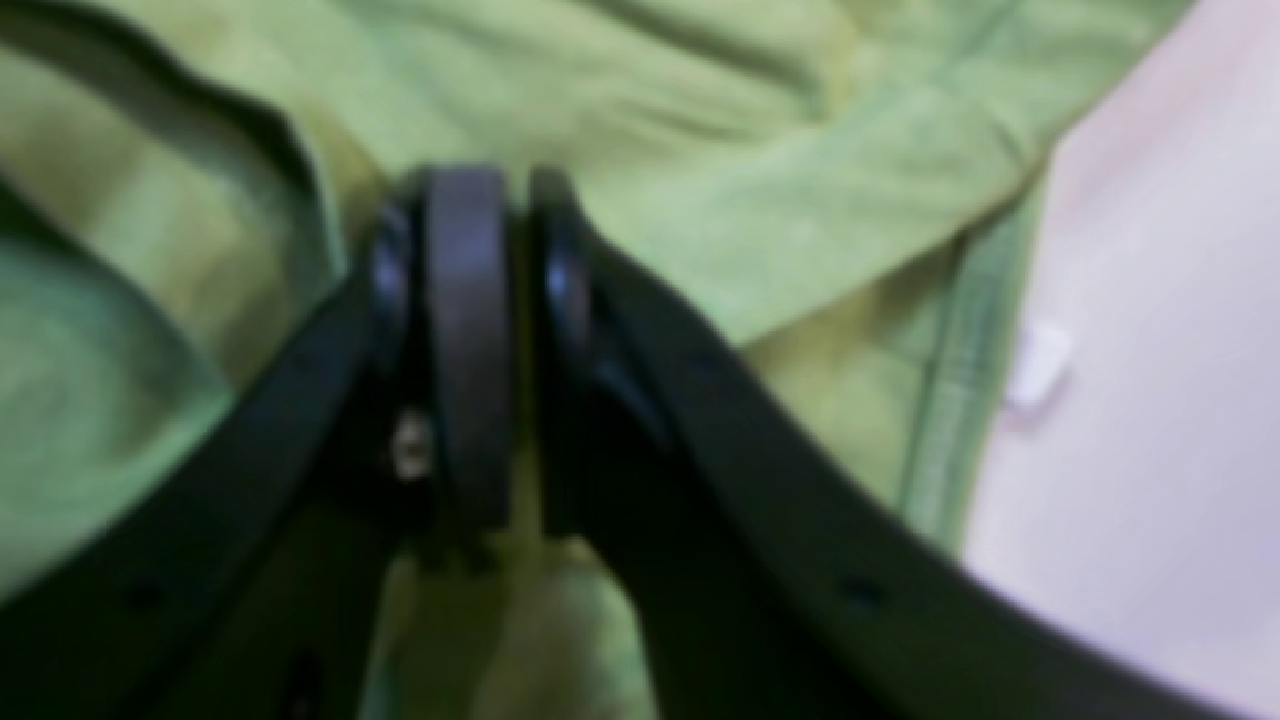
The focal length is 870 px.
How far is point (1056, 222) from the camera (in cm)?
13.1
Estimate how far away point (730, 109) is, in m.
0.117
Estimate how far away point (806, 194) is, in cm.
11.5
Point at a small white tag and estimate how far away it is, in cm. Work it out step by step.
Location: (1045, 345)
Edge pixels: (1028, 412), (1051, 323)
Apparent size = √((1051 - 1028)² + (412 - 323)²) = 92 px
Actual size ≈ 1.4 cm
Depth = focal length × actual size / apparent size = 870 × 1.4 / 92 = 13.2 cm
